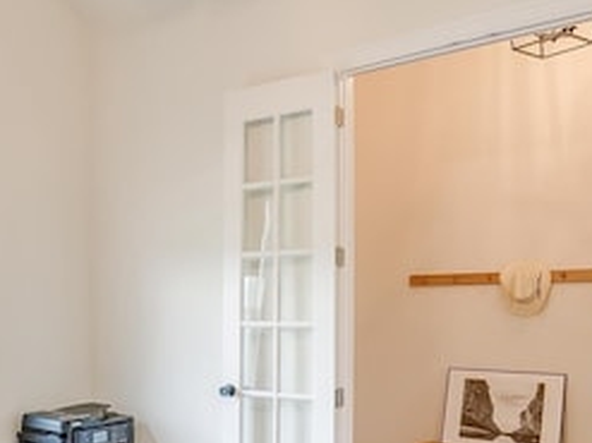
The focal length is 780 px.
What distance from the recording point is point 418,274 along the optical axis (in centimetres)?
552

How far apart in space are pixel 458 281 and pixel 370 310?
0.64 m

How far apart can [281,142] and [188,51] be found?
0.85 metres

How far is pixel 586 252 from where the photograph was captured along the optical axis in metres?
4.97

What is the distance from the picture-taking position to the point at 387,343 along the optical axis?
18.3ft

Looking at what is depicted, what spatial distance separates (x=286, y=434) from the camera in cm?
371

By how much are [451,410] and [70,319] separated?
98.3 inches

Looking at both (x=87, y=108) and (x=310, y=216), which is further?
(x=87, y=108)

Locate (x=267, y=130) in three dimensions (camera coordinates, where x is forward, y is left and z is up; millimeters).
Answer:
(3895, 158, 430)

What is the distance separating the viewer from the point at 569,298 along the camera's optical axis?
5007 mm

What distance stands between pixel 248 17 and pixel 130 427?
2215mm

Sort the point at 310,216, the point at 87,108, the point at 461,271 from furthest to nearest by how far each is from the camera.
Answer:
the point at 461,271, the point at 87,108, the point at 310,216

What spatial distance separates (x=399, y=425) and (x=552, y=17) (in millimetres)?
3001

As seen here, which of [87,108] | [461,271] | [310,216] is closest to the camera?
[310,216]

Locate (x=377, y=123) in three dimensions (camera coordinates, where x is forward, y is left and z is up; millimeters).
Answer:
(5735, -513, 654)

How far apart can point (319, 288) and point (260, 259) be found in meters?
0.38

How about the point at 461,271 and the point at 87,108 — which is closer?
the point at 87,108

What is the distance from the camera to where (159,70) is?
14.3ft

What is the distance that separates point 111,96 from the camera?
4524 mm

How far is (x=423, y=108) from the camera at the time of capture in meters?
5.58

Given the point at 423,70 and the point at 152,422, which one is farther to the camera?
the point at 423,70

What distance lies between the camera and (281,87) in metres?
3.81

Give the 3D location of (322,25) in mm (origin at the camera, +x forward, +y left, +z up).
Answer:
(3846, -91, 892)
